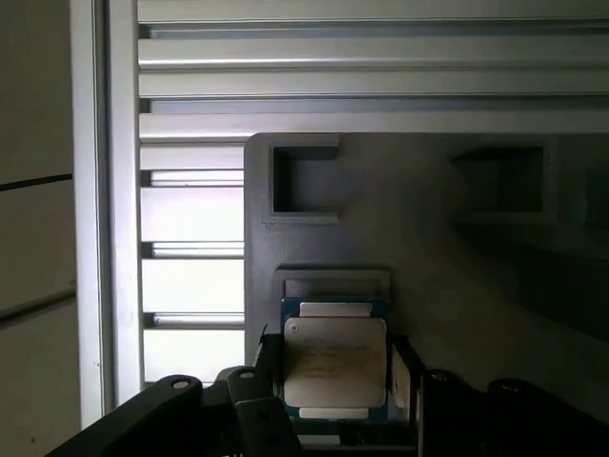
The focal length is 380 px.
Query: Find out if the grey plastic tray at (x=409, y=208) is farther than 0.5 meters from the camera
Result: no
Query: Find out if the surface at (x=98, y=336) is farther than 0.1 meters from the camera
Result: yes
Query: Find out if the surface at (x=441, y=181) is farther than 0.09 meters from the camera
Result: yes
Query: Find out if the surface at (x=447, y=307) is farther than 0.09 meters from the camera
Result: yes
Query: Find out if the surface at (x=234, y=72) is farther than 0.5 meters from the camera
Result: no
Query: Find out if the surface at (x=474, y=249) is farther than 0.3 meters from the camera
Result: no
